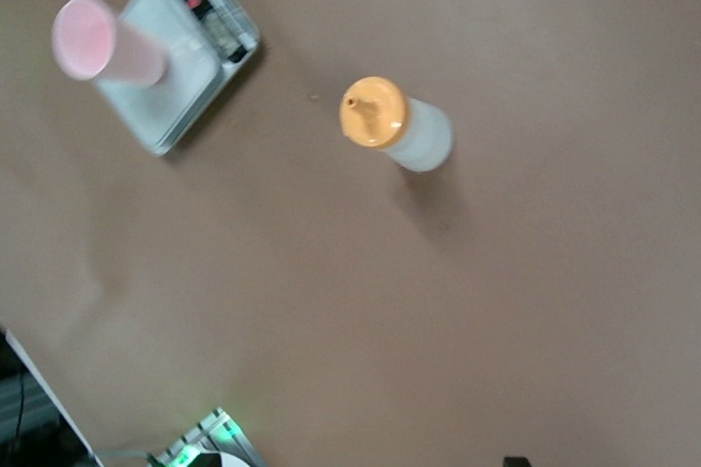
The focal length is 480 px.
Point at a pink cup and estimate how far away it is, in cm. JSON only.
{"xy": [85, 41], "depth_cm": 49.8}
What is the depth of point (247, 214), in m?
0.60
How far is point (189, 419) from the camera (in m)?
0.69
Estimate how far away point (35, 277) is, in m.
0.73
